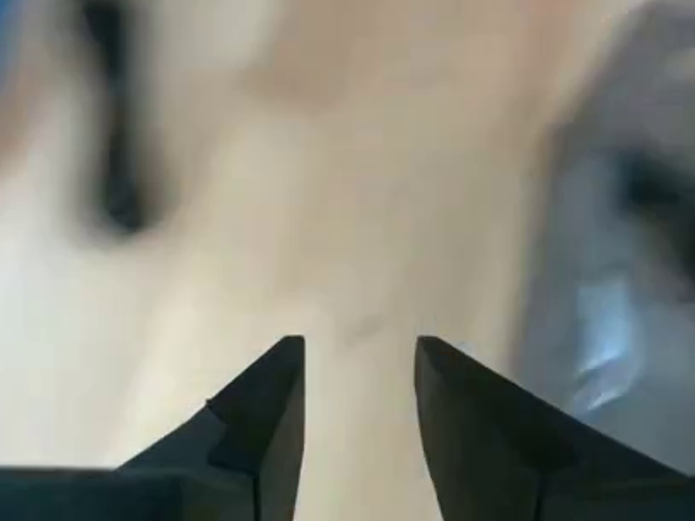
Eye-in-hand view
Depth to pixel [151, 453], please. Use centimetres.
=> 6.3 centimetres.
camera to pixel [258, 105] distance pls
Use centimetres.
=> 29.7 centimetres.
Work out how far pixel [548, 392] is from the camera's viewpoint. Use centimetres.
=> 26.8 centimetres.
